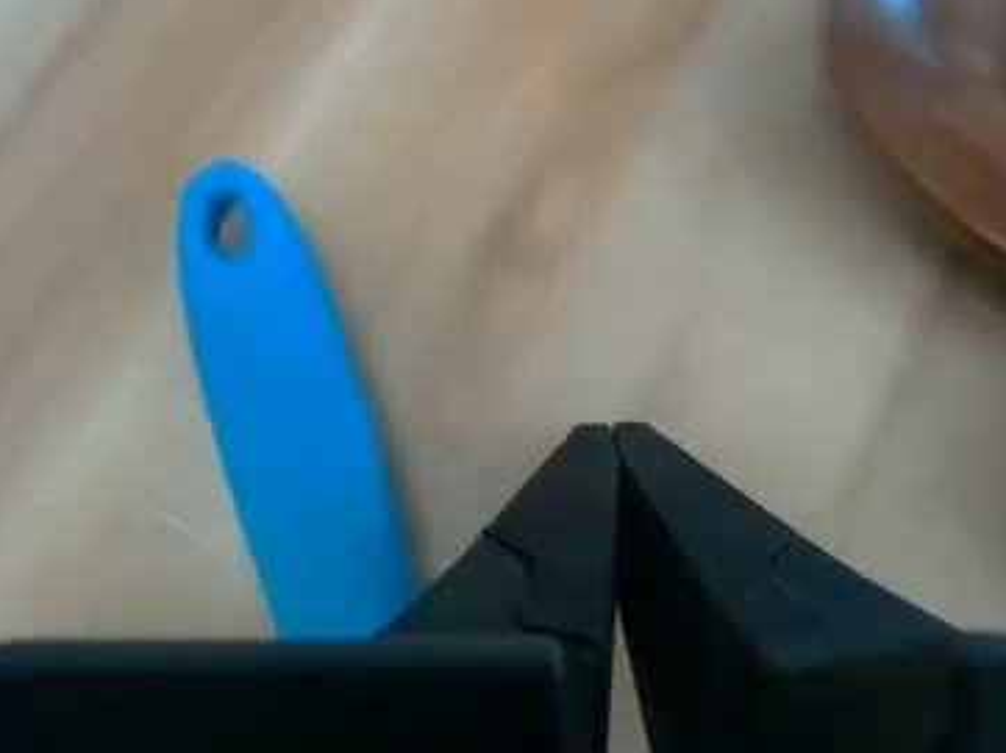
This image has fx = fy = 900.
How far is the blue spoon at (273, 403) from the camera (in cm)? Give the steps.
Physical size ≈ 1.8 cm
Edges: (213, 420), (360, 381)
Apparent size = √((360 - 213)² + (420 - 381)²) = 152 px
Distance = focal length · physical size / apparent size = 900 · 1.8 / 152 = 10.7 cm
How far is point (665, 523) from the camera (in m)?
0.078
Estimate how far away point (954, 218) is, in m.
0.111
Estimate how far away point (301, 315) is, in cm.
10.7
